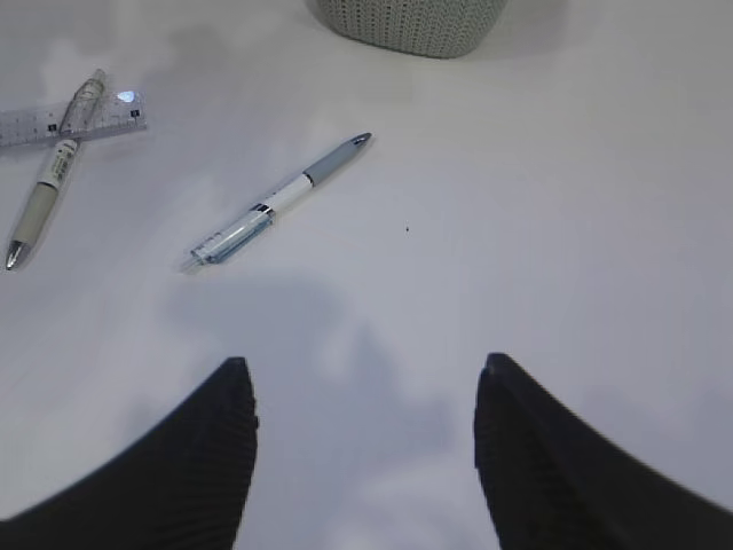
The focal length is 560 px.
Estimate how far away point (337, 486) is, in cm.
28.0
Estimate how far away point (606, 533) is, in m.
0.062
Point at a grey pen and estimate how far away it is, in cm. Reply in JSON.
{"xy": [230, 240], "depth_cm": 32.7}
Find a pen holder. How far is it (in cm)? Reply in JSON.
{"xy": [443, 29], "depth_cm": 37.6}
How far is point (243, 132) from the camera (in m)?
0.372
